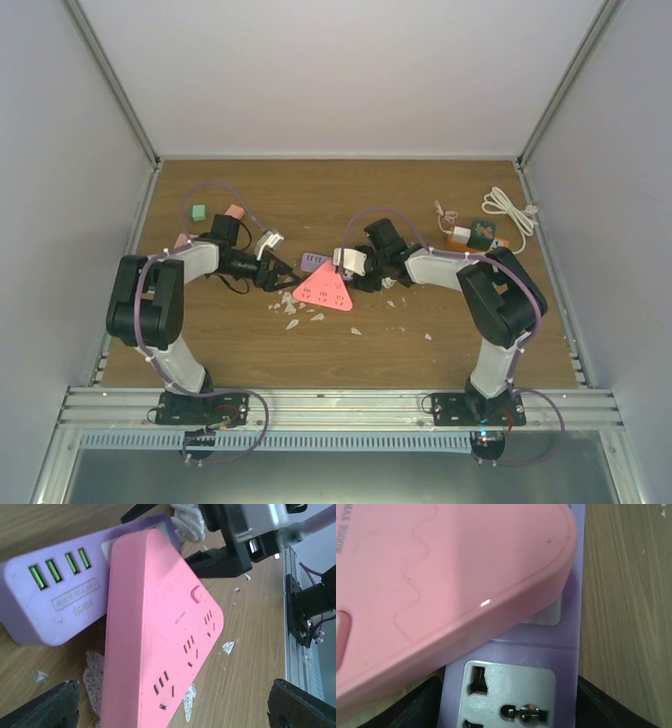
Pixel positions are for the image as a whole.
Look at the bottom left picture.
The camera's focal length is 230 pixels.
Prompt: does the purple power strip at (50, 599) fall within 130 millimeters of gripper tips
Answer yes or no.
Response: Yes

